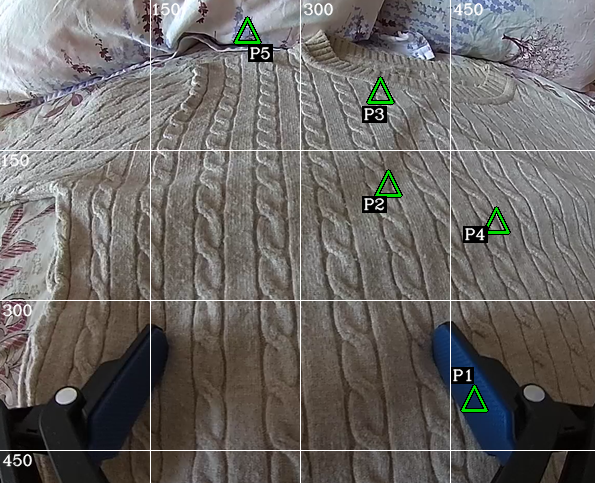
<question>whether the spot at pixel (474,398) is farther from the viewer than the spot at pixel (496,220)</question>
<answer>no</answer>
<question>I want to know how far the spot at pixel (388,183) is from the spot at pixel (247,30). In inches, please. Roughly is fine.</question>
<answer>~9 inches</answer>
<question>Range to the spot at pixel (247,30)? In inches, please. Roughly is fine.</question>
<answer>~10 inches</answer>
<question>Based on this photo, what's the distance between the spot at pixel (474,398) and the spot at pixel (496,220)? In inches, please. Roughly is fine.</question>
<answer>~4 inches</answer>
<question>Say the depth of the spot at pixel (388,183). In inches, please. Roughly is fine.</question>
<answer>~6 inches</answer>
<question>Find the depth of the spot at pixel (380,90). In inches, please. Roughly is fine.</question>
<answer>~9 inches</answer>
